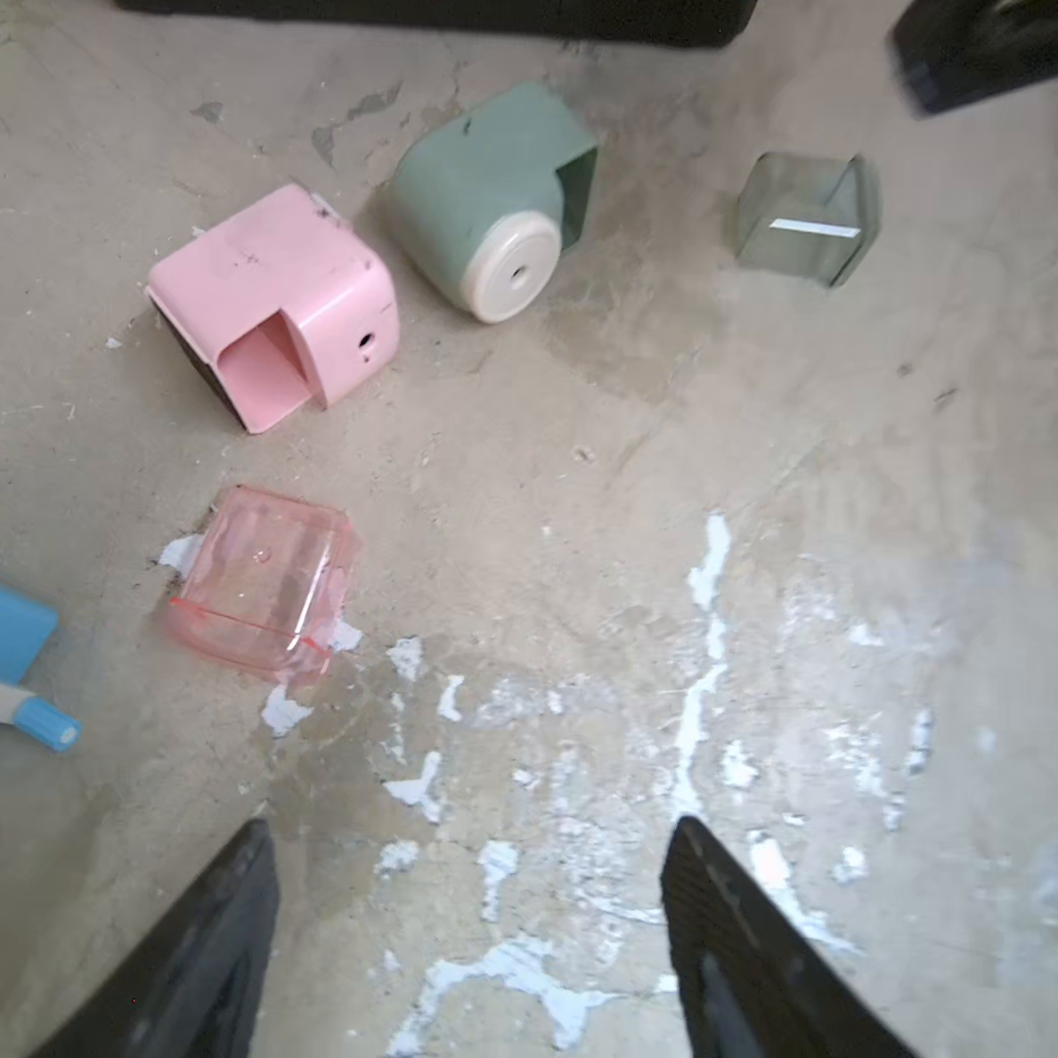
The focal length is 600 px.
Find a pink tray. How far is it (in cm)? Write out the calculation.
Position in the image: (263, 583)
Endpoints: (196, 551), (343, 612)
Apparent span = sqrt((343 - 196)^2 + (612 - 551)^2) = 159 px
Physical span: about 6.4 cm
Distance from the camera = focal length * physical span / apparent span = 600 * 6.4 / 159 = 24.2 cm
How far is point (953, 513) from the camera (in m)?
0.259
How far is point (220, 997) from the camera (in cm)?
7.7
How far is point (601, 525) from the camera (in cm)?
25.3
